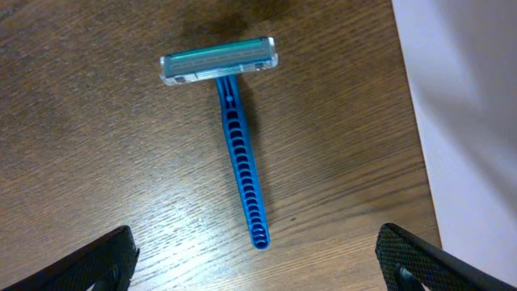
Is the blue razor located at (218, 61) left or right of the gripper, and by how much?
left 0.014 metres

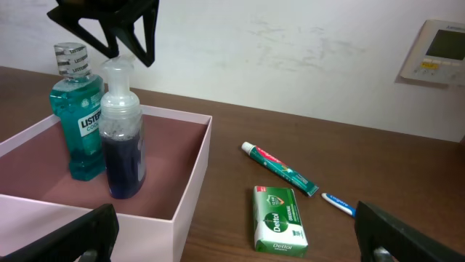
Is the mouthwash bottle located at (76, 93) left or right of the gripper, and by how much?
left 0.176 metres

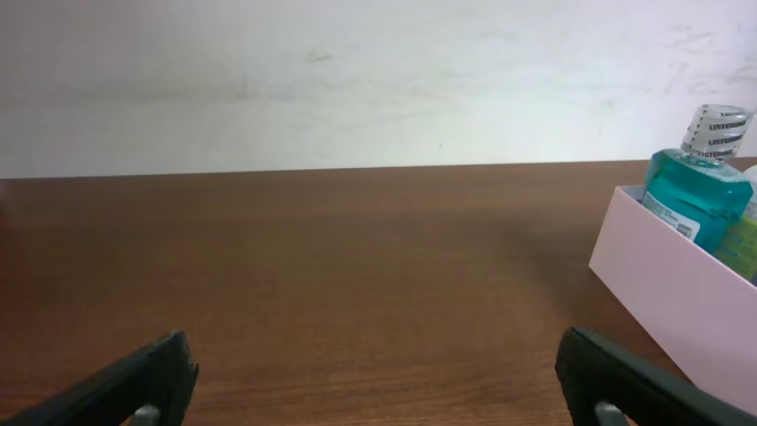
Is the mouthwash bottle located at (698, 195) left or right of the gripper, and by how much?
right 0.240 metres

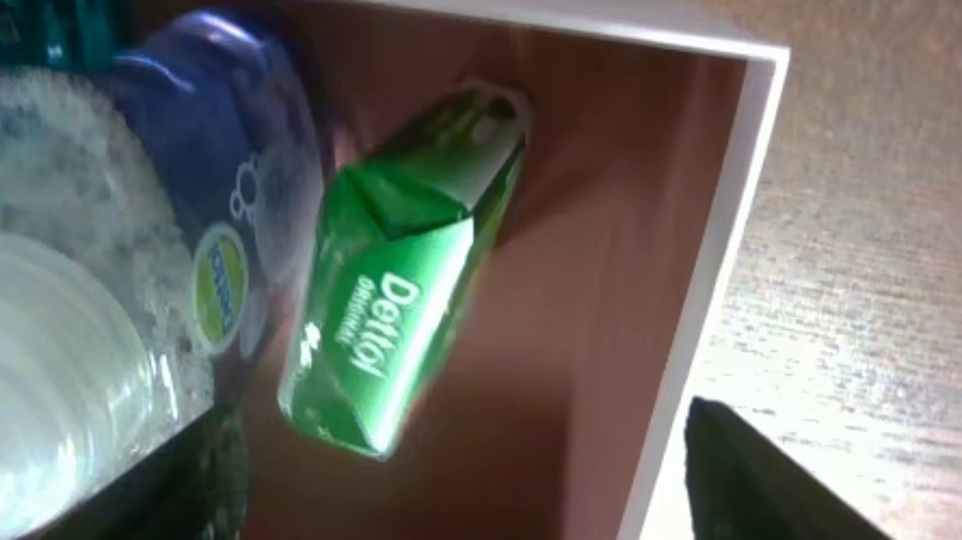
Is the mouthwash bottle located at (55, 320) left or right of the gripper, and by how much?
left 0.053 metres

